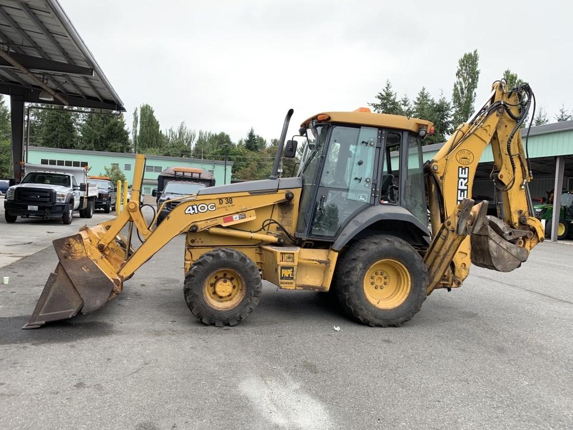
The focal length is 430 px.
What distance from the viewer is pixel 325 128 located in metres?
5.52

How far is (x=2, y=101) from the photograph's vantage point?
2490 inches

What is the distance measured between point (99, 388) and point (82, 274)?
165 cm

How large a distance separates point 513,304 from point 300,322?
3755 mm

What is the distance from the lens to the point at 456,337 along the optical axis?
5.15 metres

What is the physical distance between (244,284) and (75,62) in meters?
13.3

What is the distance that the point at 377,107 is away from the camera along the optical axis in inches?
1907

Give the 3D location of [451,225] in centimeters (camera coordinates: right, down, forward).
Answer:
(202, 13, 530)

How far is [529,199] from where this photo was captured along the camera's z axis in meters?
6.24

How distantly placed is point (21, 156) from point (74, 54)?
31.9ft

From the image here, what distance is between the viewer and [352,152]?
5500mm

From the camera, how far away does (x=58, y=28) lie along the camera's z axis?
11.9 metres

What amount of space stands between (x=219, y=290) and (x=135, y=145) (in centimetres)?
7725

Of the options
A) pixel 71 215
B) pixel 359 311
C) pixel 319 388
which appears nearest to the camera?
pixel 319 388

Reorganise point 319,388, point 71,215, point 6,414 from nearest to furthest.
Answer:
point 6,414, point 319,388, point 71,215

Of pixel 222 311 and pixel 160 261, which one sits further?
pixel 160 261

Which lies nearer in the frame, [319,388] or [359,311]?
[319,388]

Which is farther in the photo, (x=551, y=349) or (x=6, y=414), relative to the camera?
(x=551, y=349)

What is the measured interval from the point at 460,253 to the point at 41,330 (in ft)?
16.7

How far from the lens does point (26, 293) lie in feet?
20.8

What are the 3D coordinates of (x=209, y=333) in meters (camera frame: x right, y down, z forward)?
(-0.86, 1.33, 4.88)

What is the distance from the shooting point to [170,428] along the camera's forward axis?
2.99 metres

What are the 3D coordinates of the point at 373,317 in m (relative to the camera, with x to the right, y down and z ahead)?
(1.06, 1.25, 5.31)
